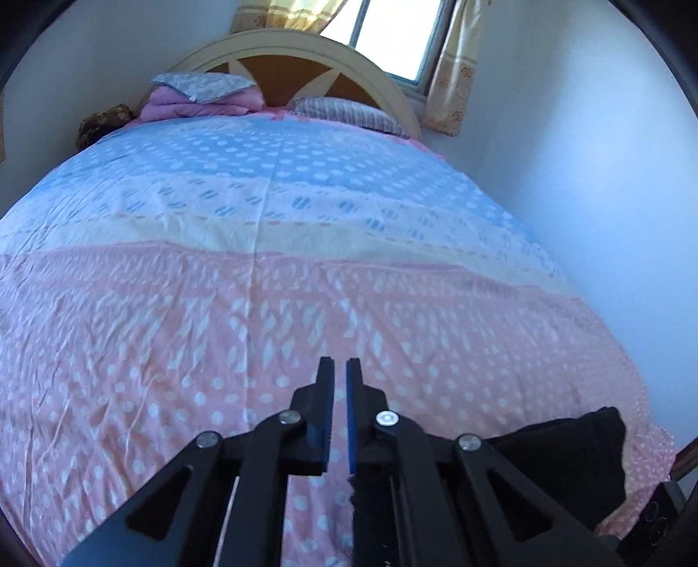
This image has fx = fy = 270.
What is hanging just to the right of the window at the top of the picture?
A patterned curtain.
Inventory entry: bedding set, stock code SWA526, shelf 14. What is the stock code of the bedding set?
SWA526.
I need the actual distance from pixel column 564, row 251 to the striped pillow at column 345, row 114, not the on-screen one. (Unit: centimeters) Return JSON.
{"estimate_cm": 142.8}
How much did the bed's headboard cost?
The photo can't tell me what the headboard cost.
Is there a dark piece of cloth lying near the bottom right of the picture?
Yes, a black cloth is lying there.
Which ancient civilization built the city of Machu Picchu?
The Inca civilization built Machu Picchu in the 15th century.
